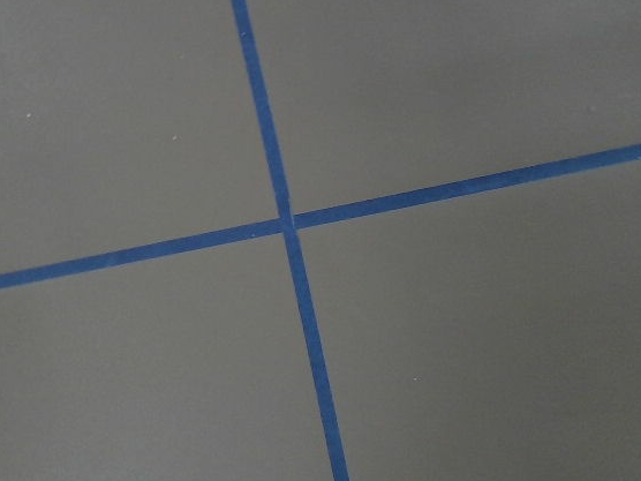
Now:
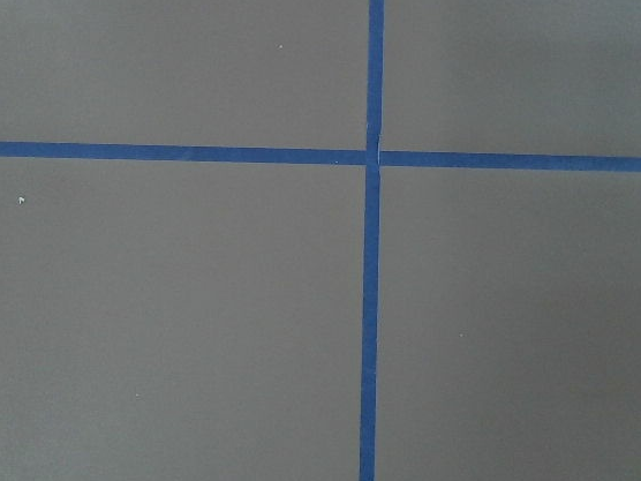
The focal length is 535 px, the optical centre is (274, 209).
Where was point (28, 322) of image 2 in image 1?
[3, 450]
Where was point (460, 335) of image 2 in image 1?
[413, 378]
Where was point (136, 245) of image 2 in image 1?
[84, 357]
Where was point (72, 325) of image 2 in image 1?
[43, 445]
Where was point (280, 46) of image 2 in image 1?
[175, 137]
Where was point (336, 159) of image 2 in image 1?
[252, 233]
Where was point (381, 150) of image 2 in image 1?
[293, 214]
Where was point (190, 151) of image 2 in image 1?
[114, 257]
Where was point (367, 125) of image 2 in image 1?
[274, 193]
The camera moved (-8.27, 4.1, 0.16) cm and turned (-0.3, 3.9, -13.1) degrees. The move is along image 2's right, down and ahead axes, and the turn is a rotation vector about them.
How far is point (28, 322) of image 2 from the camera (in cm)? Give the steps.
Same point in image 1: (3, 450)
Lens distortion: small
Corrected for the turn = (3, 450) rotated by (0.3, -3.9, 13.1) degrees = (-94, 382)
Disparity in x = -94 - 28 = -122 px
Pixels from centre = -94 - 274 = -368 px
Depth = (focal length × move right - pixels from centre × move ahead) / disparity = (535 × (-8.27) - (-368) × 0.16) / (-122) = (-4424.45 - (-58.88)) / (-122) = -4365.57 / (-122) = 35.8 cm
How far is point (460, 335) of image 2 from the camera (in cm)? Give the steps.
Same point in image 1: (413, 378)
Lens distortion: small
Corrected for the turn = (413, 378) rotated by (0.3, -3.9, 13.1) degrees = (334, 395)
Disparity in x = 334 - 460 = -126 px
Pixels from centre = 334 - 274 = 60 px
Depth = (focal length × move right - pixels from centre × move ahead) / disparity = (535 × (-8.27) - 60 × 0.16) / (-126) = (-4424.45 - 9.6) / (-126) = -4434.05 / (-126) = 35.2 cm
